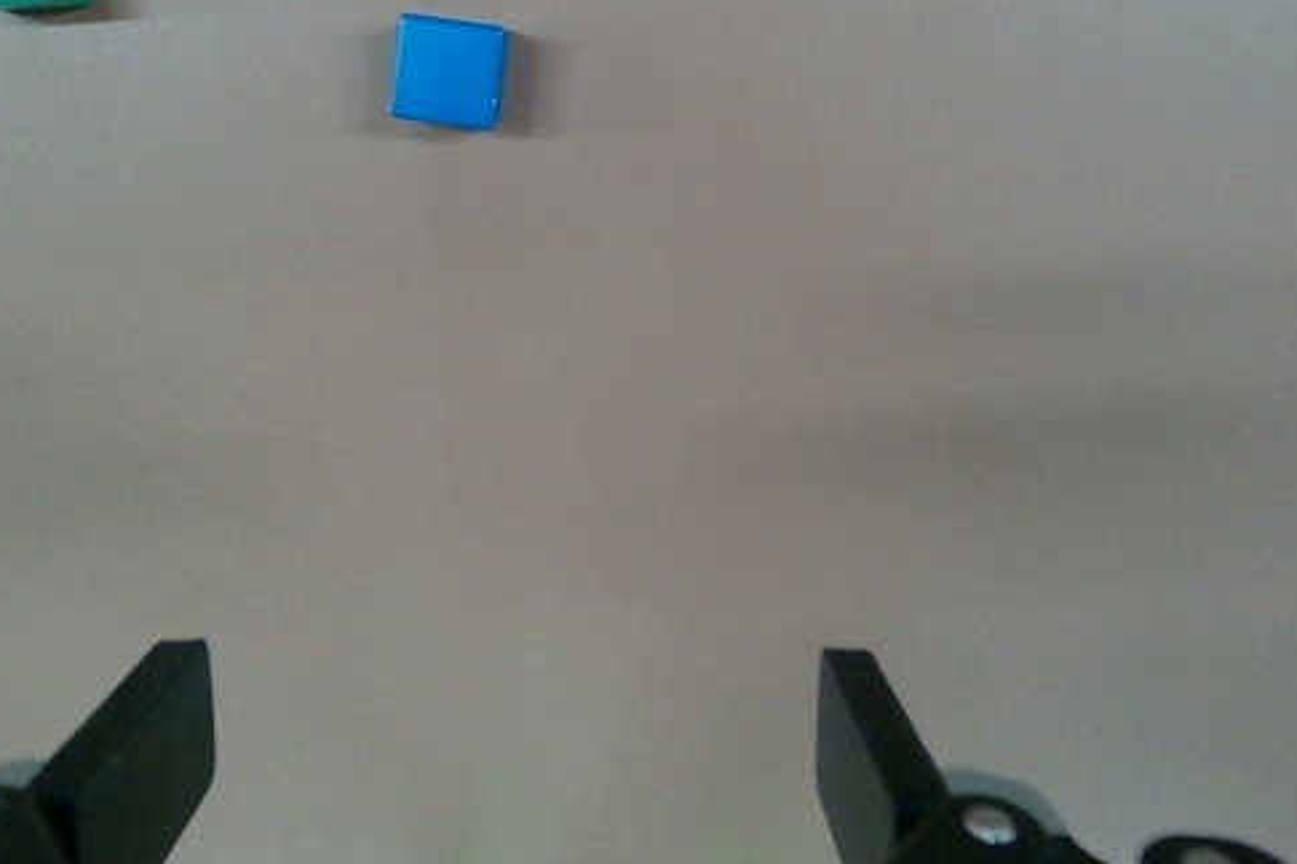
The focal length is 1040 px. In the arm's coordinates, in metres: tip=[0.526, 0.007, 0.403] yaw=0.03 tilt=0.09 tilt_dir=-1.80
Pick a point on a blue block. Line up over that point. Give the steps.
Blue block: at (447, 76)
Where the gripper would land: (583, 259)
Gap right in the picture ≈ -0.063 m
Gap up in the picture ≈ 0.096 m
Picture right, in the arm's axes = (cos(yaw), sin(yaw)) = (cos(0.03), sin(0.03)) = (1.000, 0.030)
Picture up, in the arm's axes = (-sin(yaw), cos(yaw)) = (-0.030, 1.000)
Move = gap right × picture right + gap up × picture up = -0.063 × (1.000, 0.030) + 0.096 × (-0.030, 1.000) = (-0.066, 0.094) m
Goal = tip + move = (0.526, 0.007) + (-0.066, 0.094) = (0.460, 0.101) m
Distance to move = √((-0.066)² + 0.094²) = 0.115 m
Lined up before the move (within 0.02 m)? 0.115 ≥ 0.02, so no
